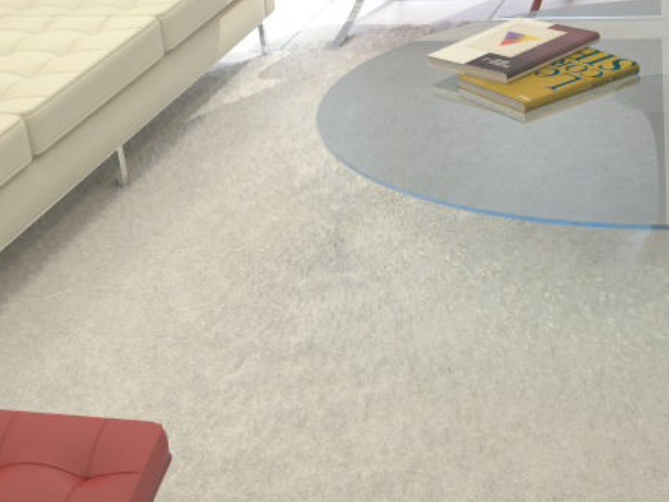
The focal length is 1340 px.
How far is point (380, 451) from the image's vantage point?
8.71 ft

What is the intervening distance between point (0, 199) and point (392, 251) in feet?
3.22

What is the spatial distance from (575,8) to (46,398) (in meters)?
1.76

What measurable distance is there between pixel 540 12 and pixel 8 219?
1518 mm

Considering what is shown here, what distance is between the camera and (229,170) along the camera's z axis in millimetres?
3960

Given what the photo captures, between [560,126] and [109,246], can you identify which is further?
[109,246]

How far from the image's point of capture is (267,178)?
3873mm

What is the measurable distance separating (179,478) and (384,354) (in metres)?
0.57

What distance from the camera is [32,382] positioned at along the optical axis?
118 inches

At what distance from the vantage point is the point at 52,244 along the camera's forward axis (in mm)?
3632

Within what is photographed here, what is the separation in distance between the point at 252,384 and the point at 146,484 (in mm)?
898

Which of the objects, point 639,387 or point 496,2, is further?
point 496,2

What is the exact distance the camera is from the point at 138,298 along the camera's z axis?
10.8ft

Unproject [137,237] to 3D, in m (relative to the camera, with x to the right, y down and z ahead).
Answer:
(-0.53, -0.04, 3.62)

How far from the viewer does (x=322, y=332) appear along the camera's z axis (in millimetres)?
3074

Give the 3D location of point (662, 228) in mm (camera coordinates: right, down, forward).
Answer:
(582, -44, 2507)

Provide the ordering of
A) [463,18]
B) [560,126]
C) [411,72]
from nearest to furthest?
1. [560,126]
2. [411,72]
3. [463,18]

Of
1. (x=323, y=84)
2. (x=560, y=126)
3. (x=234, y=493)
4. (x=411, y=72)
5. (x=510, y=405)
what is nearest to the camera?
(x=234, y=493)

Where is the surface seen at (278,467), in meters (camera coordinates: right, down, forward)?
(-0.11, 0.42, 2.63)

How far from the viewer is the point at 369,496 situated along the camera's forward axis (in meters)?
2.53

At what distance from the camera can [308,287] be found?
3.25m

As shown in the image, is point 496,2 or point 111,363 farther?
point 496,2

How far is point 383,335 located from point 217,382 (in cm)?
39
